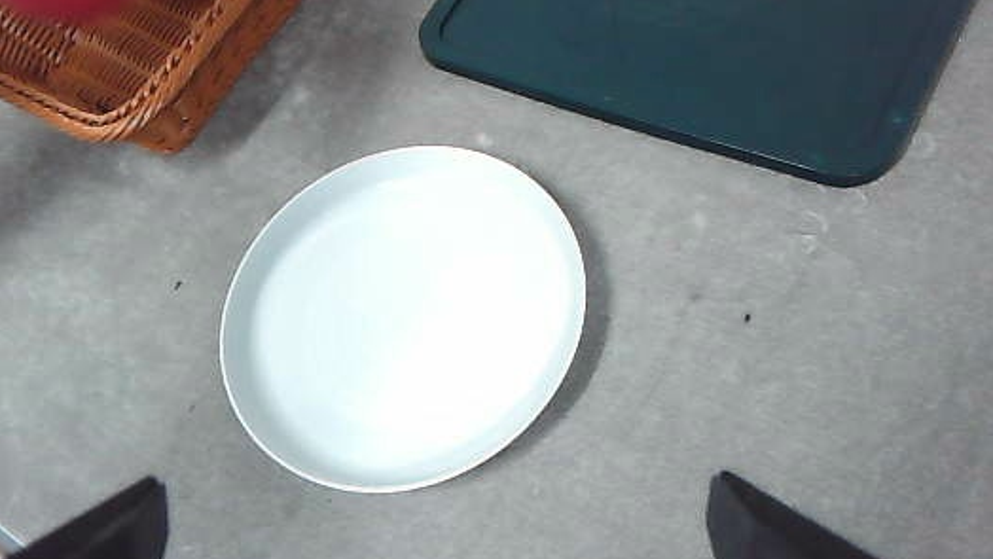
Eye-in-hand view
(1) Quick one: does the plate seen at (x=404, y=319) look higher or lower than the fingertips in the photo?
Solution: higher
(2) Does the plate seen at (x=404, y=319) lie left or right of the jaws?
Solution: left
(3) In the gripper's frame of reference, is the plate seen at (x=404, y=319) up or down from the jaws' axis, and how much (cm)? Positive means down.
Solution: 9.3
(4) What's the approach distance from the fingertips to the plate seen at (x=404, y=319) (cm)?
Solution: 28.9
